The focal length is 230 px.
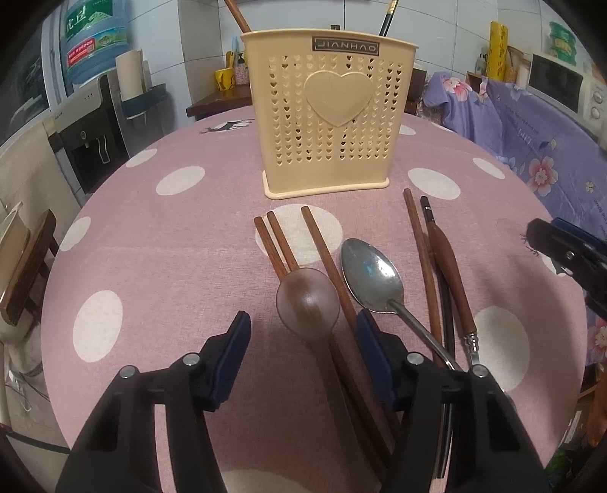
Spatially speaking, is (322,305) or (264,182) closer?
(322,305)

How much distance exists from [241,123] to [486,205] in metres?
0.437

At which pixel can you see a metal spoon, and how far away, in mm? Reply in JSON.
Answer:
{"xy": [370, 274], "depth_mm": 139}

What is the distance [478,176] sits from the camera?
26.6cm

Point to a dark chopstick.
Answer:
(386, 21)

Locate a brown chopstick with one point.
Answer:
[237,14]

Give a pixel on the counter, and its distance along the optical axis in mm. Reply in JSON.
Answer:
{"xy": [159, 242], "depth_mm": 187}

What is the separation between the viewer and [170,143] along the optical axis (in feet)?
1.197

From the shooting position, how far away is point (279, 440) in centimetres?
9.3

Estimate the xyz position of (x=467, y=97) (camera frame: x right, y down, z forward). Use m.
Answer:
(0.564, -0.541, 0.507)

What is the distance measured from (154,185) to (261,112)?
20.0cm

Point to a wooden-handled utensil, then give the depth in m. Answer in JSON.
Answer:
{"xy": [451, 276], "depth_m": 0.140}

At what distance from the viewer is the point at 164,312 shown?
142 mm

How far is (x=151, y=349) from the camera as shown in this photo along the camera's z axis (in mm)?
123

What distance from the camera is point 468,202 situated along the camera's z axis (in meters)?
0.221

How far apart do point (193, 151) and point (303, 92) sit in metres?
0.257

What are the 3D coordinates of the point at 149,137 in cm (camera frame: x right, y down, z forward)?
(-58.0, -44.2, 65.0)

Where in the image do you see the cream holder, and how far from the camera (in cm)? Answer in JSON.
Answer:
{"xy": [327, 113], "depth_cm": 16.1}

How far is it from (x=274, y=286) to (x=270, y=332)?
3.3 cm

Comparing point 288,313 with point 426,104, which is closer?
point 288,313

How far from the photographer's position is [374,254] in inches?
5.74

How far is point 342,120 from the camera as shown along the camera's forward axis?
167mm

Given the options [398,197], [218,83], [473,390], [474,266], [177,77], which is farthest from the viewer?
[218,83]
